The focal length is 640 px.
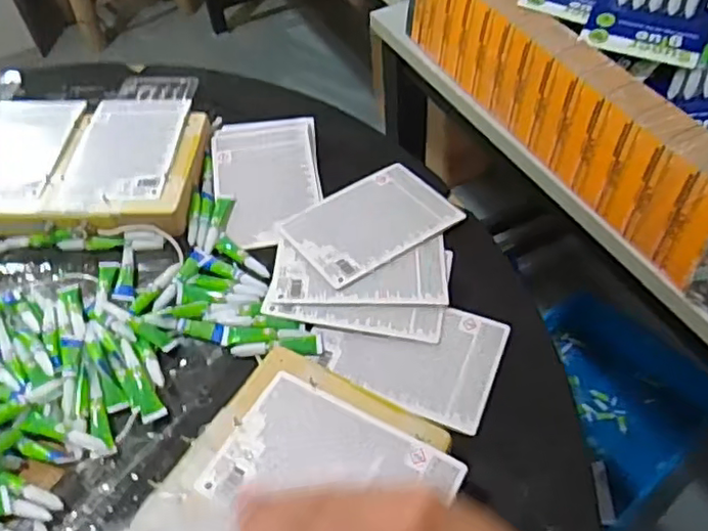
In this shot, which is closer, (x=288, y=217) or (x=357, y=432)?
(x=357, y=432)

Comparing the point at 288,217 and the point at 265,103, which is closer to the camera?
the point at 288,217

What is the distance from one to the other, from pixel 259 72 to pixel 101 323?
166.4 cm

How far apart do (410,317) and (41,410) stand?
331 mm

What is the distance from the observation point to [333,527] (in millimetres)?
263

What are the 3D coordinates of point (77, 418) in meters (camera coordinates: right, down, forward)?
(-0.234, 0.129, 0.537)

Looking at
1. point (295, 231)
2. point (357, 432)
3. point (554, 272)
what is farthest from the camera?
point (554, 272)

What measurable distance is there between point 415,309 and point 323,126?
298 mm

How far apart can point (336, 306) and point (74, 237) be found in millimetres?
297

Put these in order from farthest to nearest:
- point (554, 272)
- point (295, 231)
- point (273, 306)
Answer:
point (554, 272), point (295, 231), point (273, 306)

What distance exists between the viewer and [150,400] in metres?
0.549

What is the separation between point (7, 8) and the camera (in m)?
2.150

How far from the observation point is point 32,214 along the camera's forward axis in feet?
2.202

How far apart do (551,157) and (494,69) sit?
12.8cm

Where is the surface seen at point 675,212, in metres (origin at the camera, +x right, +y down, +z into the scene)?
(0.282, -0.047, 0.572)

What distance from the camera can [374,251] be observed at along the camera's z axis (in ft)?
2.117

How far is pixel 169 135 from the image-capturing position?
73.6cm

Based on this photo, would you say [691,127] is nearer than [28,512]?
No

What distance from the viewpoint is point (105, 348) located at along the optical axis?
1.903 feet

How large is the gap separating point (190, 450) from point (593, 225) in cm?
45.0

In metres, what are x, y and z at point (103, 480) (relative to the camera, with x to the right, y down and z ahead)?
(-0.204, 0.175, 0.521)

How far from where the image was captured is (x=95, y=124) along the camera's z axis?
2.473ft

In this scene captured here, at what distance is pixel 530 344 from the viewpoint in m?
0.579
